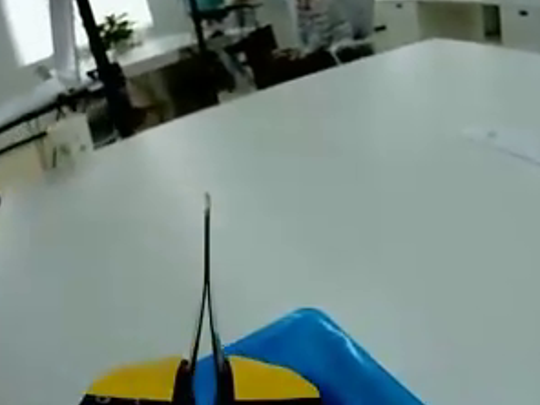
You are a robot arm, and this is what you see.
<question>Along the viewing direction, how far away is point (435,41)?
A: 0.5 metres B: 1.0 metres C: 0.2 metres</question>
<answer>B</answer>
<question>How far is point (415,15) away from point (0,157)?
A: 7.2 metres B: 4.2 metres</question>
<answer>B</answer>
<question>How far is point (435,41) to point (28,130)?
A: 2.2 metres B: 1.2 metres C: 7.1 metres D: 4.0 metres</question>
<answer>D</answer>
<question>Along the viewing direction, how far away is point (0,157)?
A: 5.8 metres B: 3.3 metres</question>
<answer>B</answer>
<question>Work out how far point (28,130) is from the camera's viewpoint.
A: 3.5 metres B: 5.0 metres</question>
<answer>A</answer>
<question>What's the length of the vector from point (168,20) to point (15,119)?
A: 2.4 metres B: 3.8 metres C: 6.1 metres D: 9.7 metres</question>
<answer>B</answer>
